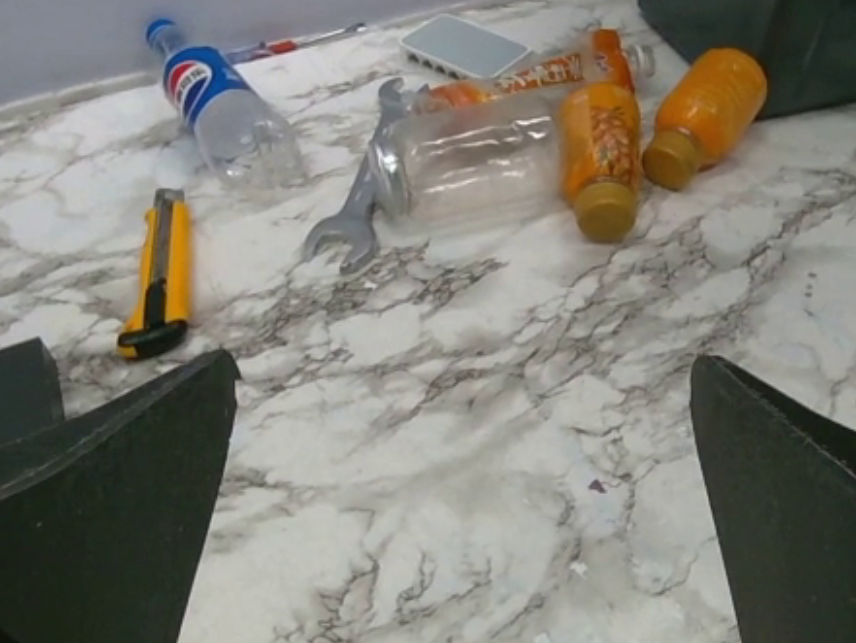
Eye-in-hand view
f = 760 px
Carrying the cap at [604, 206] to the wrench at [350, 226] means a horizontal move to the left in the frame.
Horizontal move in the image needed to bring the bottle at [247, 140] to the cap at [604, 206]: right.
